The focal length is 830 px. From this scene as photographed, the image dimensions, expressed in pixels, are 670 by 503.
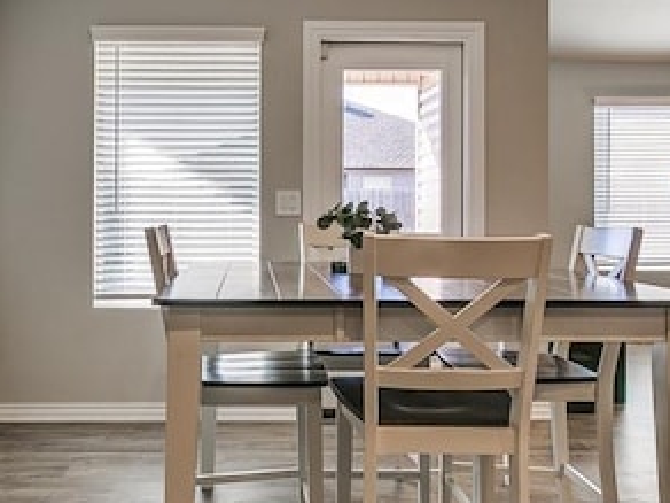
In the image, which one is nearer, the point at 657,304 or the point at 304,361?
the point at 657,304

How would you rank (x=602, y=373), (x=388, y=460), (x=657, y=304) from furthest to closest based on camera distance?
(x=388, y=460) → (x=602, y=373) → (x=657, y=304)

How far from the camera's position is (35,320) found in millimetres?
4165

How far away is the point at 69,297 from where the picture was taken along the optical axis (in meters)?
4.16

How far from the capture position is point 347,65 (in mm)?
4190

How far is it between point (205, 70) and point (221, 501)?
6.98 ft

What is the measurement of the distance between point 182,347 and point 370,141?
8.13ft

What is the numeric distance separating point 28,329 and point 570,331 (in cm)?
296

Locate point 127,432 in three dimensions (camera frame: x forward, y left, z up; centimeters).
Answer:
(400, 100, -86)

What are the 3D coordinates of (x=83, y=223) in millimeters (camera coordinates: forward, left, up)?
(4141, 1274, 145)

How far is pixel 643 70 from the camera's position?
7425 millimetres

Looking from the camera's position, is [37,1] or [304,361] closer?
[304,361]

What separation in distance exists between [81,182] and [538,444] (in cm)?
254

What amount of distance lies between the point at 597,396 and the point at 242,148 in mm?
2255

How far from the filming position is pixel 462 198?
4.27m

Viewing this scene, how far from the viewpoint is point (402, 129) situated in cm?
426

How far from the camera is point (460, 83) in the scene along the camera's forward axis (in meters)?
4.22

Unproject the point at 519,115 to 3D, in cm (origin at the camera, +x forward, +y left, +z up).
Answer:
(422, -93, 69)

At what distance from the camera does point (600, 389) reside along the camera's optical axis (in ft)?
8.60

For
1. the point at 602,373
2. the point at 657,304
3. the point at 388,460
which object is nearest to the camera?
the point at 657,304

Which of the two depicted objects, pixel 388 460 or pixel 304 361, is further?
pixel 388 460

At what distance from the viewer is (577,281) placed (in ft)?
8.67

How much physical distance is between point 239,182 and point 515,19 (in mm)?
1625
